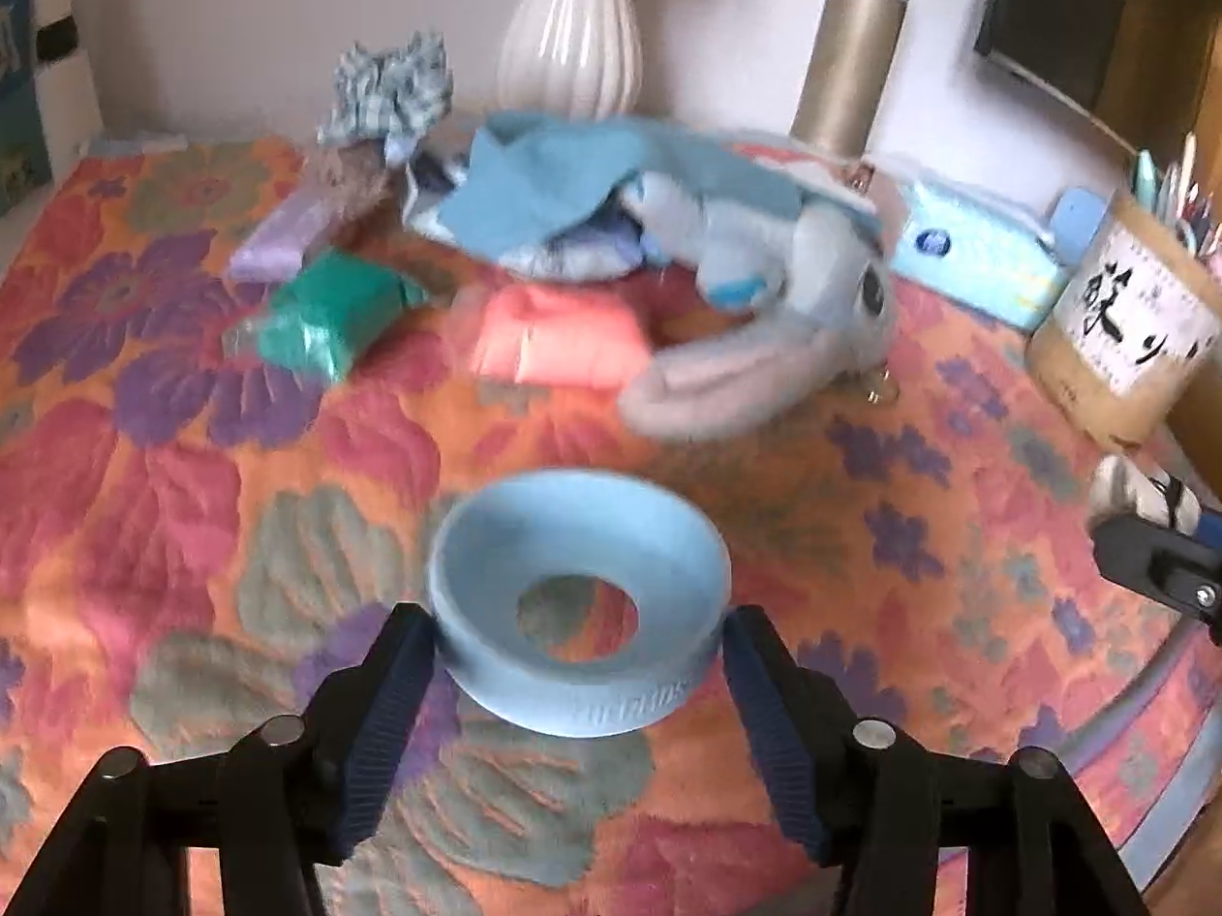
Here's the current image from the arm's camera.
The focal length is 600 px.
How far back from the lens is the floral quilted cloth at column 93, row 434, in meters? Answer: 0.159
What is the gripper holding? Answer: It is holding a light blue ring-shaped object with a hole in the middle.
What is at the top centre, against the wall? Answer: It is a glossy white ribbed vase.
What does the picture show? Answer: A gripper holds a light blue ring over a colourful floral cloth, with a plush toy, small packets, a white vase and a pen holder behind it.
